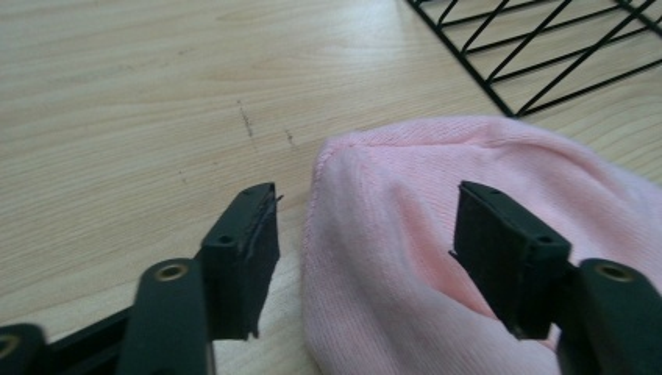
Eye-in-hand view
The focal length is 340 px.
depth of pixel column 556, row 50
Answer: 26.6 cm
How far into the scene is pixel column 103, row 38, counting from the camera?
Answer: 22.7 cm
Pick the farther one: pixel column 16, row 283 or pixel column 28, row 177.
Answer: Pixel column 28, row 177
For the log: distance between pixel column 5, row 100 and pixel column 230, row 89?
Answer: 12.7 cm
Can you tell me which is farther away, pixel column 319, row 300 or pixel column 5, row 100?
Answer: Pixel column 5, row 100
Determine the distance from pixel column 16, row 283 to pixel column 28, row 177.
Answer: 5.6 cm
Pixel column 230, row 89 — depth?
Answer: 21.5 cm
